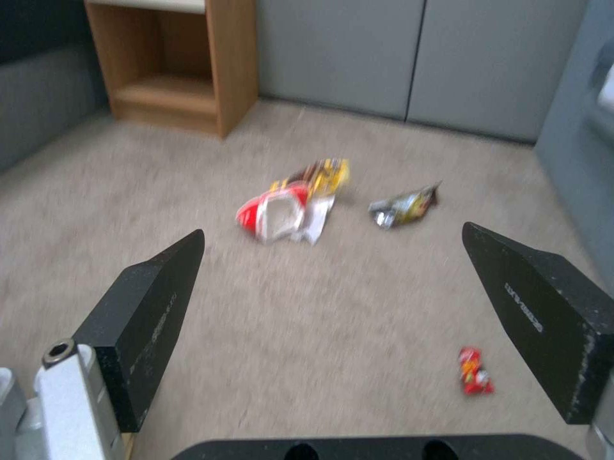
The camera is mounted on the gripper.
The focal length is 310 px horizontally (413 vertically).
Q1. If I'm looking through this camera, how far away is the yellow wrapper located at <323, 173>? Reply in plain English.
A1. 69.5 centimetres from the camera.

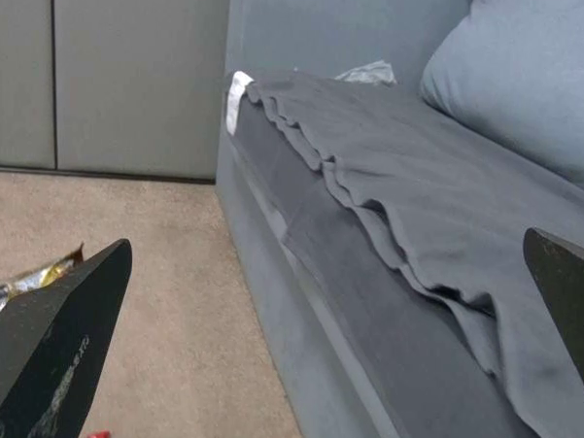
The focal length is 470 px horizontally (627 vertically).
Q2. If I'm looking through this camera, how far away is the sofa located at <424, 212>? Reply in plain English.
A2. 44.2 centimetres from the camera.

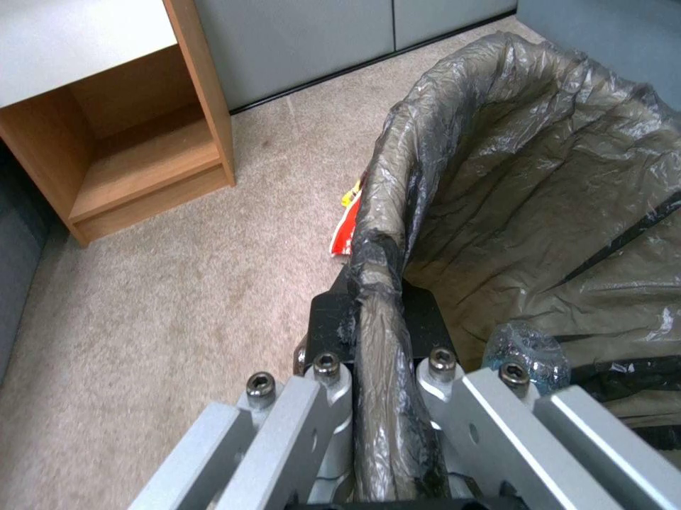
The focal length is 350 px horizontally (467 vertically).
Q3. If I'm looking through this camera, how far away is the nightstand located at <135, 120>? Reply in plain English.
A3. 95.8 centimetres from the camera.

